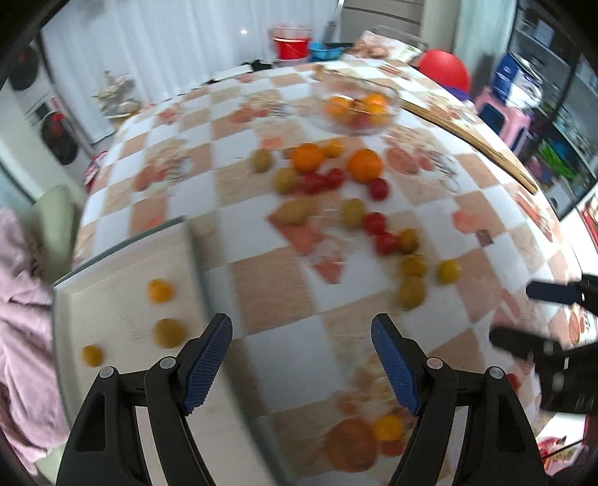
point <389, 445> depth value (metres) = 0.126
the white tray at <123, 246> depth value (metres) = 0.174
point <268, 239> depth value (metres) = 0.209
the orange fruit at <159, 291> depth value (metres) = 0.168
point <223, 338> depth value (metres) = 0.102
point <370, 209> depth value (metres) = 0.218
